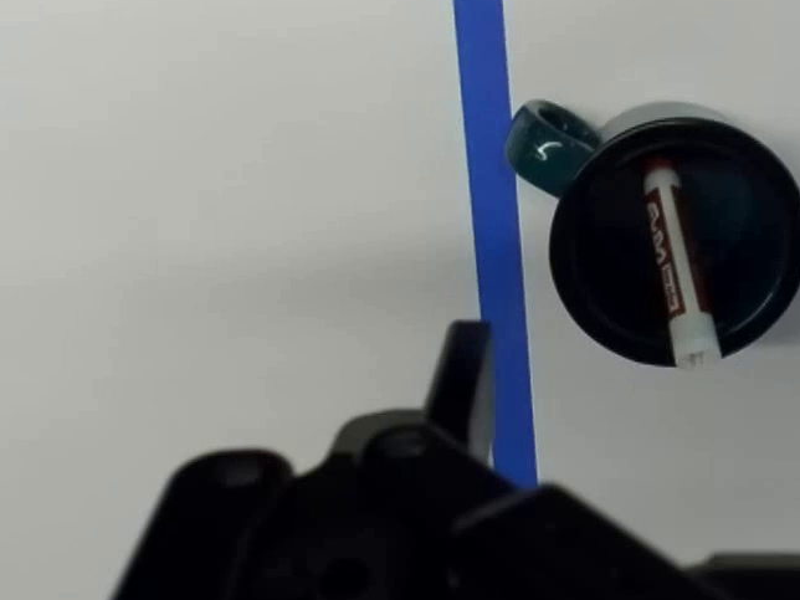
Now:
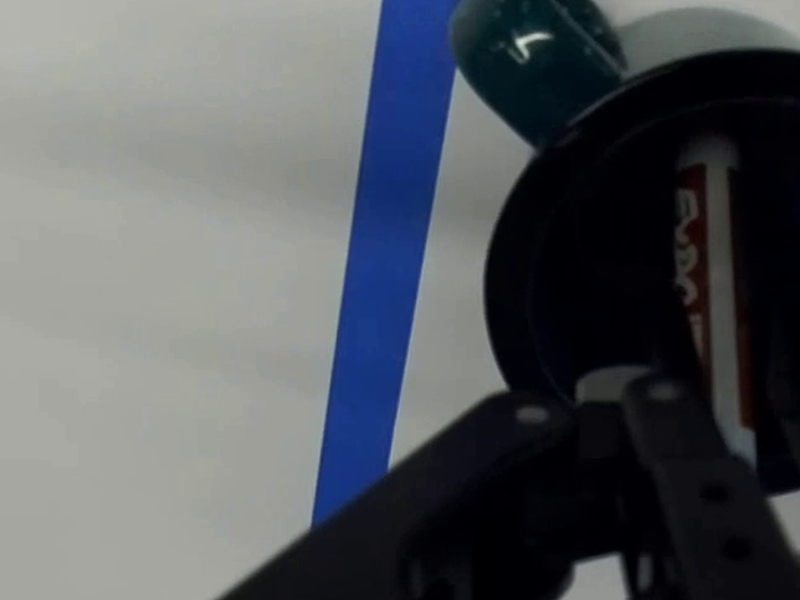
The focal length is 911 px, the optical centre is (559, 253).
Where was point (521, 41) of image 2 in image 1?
[540, 149]
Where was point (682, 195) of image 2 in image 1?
[650, 206]
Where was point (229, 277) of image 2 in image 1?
[415, 332]
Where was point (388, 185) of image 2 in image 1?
[494, 252]
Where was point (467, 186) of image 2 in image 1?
[540, 241]
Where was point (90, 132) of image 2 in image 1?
[321, 266]
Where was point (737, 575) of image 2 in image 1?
on the gripper
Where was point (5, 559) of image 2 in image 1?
hidden
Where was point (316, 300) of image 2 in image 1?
hidden
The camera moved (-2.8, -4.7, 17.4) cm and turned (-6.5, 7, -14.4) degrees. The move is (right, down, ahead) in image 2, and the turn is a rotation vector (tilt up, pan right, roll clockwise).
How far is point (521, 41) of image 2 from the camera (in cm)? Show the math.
Match in image 1: (540, 149)
Lens distortion: small
Without the rotation = (540, 149) rotated by (6.5, -7, 14.4) degrees = (468, 26)
Shift in x = 468 − 521 = -53 px
Pixels from centre = 468 − 559 = -91 px
Depth = (focal length × move right − pixels from centre × move ahead) ÷ shift = (911 × (-2.8) − (-91) × 17.4) ÷ (-53) = (-2550.8 − (-1583.4)) ÷ (-53) = -967.4 ÷ (-53) = 18.3 cm
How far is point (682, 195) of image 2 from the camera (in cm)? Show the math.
Match in image 1: (650, 206)
Lens distortion: small
Without the rotation = (650, 206) rotated by (6.5, -7, 14.4) degrees = (562, 113)
Shift in x = 562 − 682 = -120 px
Pixels from centre = 562 − 559 = 3 px
Depth = (focal length × move right − pixels from centre × move ahead) ÷ shift = (911 × (-2.8) − 3 × 17.4) ÷ (-120) = (-2550.8 − 52.2) ÷ (-120) = -2603 ÷ (-120) = 21.7 cm
